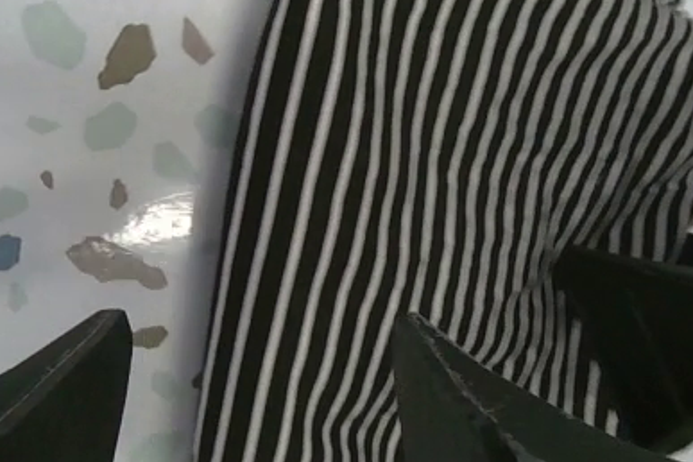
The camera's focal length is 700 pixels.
> Please estimate how far the striped cloth at pixel <487, 92> lies ahead of the gripper tips along its pointing axis.
Roughly 10.1 cm
> Estimate how far the striped cloth at pixel <487, 92> sits to the left or right of the gripper tips.
Right: 7.2 cm
